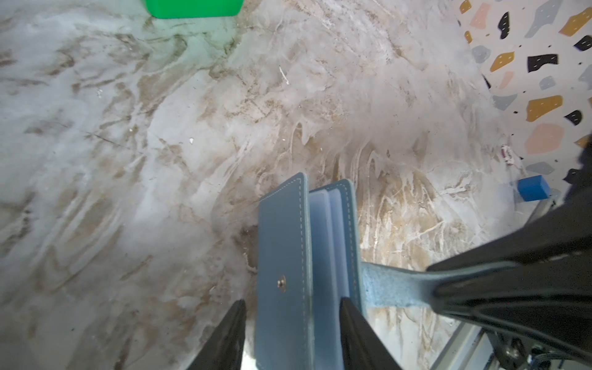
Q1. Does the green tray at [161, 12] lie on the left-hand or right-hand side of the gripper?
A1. Left, no doubt.

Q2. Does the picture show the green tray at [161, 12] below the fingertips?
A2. No.

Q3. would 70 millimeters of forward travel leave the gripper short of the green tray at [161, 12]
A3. Yes

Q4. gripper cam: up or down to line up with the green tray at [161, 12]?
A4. Up, in the image.

